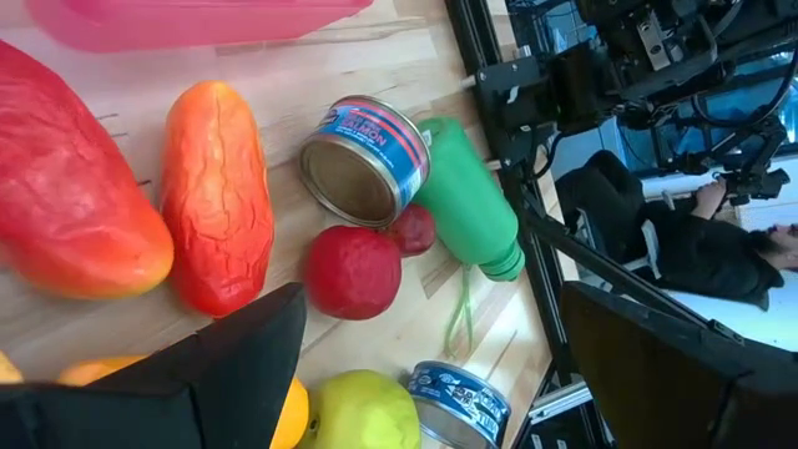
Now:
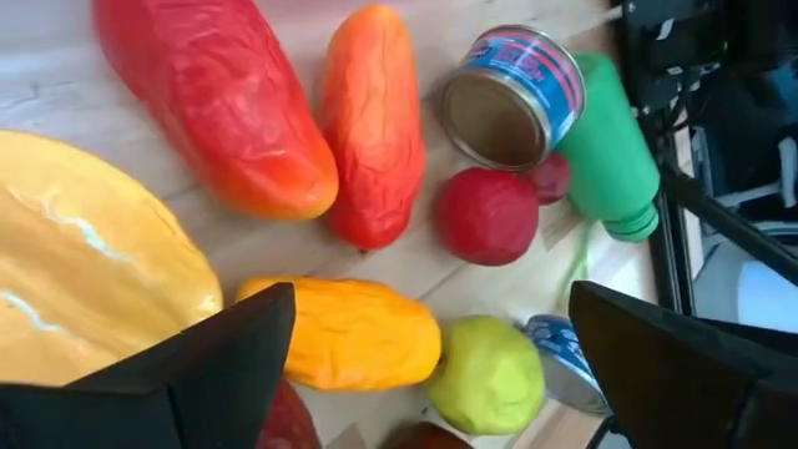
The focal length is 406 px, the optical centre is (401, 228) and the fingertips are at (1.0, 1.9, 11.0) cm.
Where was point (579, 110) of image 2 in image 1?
[426, 169]
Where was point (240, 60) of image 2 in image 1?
[40, 138]
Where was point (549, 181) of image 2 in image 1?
[415, 232]
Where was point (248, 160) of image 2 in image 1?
[56, 239]
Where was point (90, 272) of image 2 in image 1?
out of view
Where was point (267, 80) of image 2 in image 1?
[77, 156]
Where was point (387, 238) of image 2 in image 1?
[236, 305]
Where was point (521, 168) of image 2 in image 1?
[382, 224]
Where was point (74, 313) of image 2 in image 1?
out of view
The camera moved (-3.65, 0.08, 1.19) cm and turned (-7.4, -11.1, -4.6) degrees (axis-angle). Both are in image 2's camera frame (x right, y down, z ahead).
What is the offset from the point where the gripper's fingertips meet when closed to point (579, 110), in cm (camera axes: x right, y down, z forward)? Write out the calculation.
Same point in image 1: (426, 169)
Lens distortion: small
With the camera's turn undone = (426, 169) rotated by (7.4, 11.1, 4.6) degrees = (516, 117)
Disparity in x = 516 − 579 = -63 px
Pixels from centre = 516 − 401 = 115 px
Depth = (focal length × move right − pixels from centre × move ahead) / disparity = (406 × (-3.65) − 115 × 1.19) / (-63) = (-1481.9 − 136.85) / (-63) = -1618.75 / (-63) = 25.7 cm
Right of the camera ≈ 11.4 cm
Down from the camera ≈ -7.6 cm
From the fingertips = (right, down, depth) − fingertips = (11.4, -7.6, 25.7) − (1.0, 1.9, 11.0) = (10.4, -9.5, 14.7) cm
Between the fingers? no
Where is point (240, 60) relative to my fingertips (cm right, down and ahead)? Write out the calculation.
Same point in image 1: (40, 138)
Lens distortion: small
With the camera's turn undone = (40, 138) rotated by (7.4, 11.1, 4.6) degrees = (160, 74)
Disparity in x = 160 − 240 = -80 px
Pixels from centre = 160 − 401 = -241 px
Depth = (focal length × move right − pixels from centre × move ahead) / disparity = (406 × (-3.65) − (-241) × 1.19) / (-80) = (-1481.9 − (-286.79)) / (-80) = -1195.11 / (-80) = 14.9 cm
Right of the camera = (x − centre x) × depth / focal length = (240 − 401) × 14.9 / 406 = -5.9 cm
Down from the camera = (y − centre y) × depth / focal length = (60 − 228) × 14.9 / 406 = -6.2 cm
From the fingertips = (right, down, depth) − fingertips = (-5.9, -6.2, 14.9) − (1.0, 1.9, 11.0) = (-6.9, -8.1, 3.9) cm
Between the fingers? no
